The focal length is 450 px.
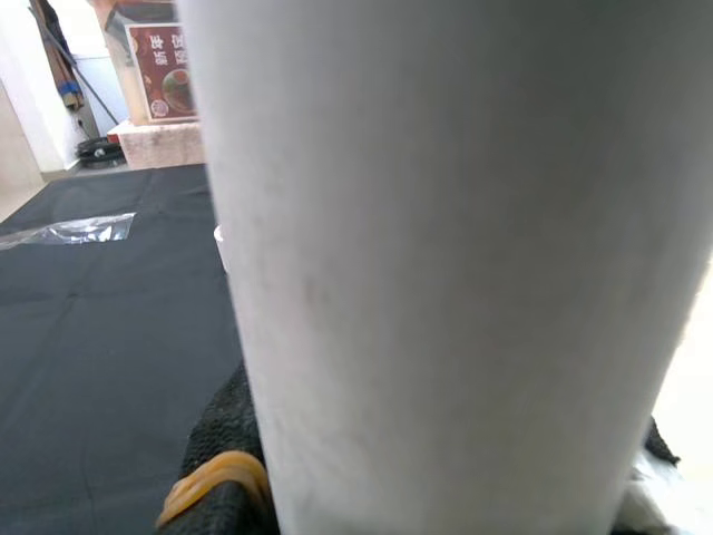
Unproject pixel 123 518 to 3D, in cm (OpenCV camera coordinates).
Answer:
(-11.7, 12.7, 22.3)

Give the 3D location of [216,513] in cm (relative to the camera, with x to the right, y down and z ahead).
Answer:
(-2.0, 3.5, 6.2)

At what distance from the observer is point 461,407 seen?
53 mm

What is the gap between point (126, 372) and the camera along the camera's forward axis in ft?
1.028

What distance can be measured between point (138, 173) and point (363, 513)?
2.461 feet

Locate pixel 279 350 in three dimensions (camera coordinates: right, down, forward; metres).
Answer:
(-0.010, 0.011, 0.058)

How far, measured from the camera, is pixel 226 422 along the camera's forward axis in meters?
0.069

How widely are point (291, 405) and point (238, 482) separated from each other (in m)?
0.016

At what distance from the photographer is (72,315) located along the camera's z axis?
37.6 centimetres

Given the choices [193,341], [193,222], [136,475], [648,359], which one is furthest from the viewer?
[193,222]

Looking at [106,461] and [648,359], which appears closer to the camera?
[648,359]

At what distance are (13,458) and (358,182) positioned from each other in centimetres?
31.2

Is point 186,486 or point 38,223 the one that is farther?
point 38,223

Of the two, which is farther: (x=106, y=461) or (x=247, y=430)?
(x=106, y=461)

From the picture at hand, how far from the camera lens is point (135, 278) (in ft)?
1.386

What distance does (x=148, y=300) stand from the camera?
38.9 centimetres

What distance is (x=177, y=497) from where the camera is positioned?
0.063 m

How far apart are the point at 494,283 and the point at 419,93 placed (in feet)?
0.068

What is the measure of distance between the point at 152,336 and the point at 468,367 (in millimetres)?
345

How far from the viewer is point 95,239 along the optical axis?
505 mm

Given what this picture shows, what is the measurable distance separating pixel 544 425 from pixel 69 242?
1.858 ft

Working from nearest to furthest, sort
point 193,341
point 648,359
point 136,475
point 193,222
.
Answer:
point 648,359, point 136,475, point 193,341, point 193,222

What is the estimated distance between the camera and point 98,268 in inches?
17.53
